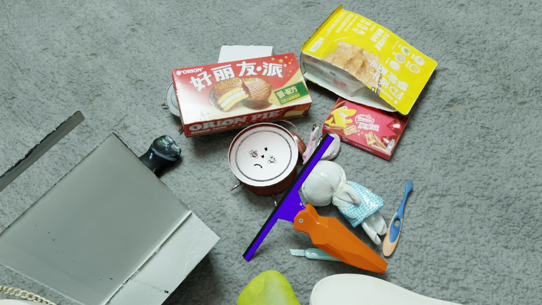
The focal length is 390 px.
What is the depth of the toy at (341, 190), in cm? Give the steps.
Endpoints: (308, 141), (380, 244)
Real size ≈ 20.6 cm
Size in the image = √((380 − 308)² + (244 − 141)²) = 126 px
Depth = focal length × real size ÷ size in the image = 390 × 20.6 ÷ 126 = 63.8 cm
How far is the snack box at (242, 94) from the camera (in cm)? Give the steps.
Endpoints: (178, 105), (305, 83)
Real size ≈ 23.8 cm
Size in the image = √((305 − 178)² + (105 − 83)²) = 129 px
Depth = focal length × real size ÷ size in the image = 390 × 23.8 ÷ 129 = 72.0 cm
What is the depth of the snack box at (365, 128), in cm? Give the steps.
Endpoints: (329, 112), (398, 141)
Real size ≈ 13.7 cm
Size in the image = √((398 − 329)² + (141 − 112)²) = 75 px
Depth = focal length × real size ÷ size in the image = 390 × 13.7 ÷ 75 = 71.2 cm
